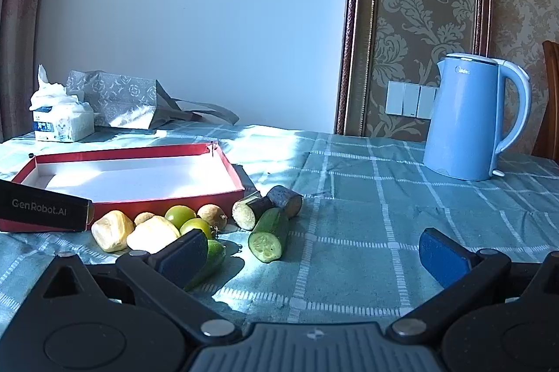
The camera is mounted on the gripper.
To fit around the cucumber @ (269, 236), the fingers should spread 0.03 m.
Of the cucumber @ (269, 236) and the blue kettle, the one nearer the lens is the cucumber.
